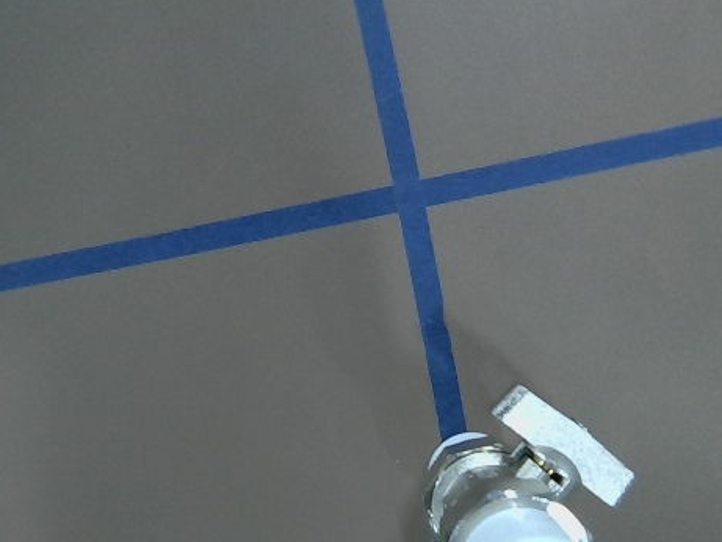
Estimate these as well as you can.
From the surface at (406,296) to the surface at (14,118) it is 16 centimetres.
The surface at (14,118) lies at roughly 27 centimetres from the camera.
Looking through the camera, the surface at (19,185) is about 28 centimetres away.
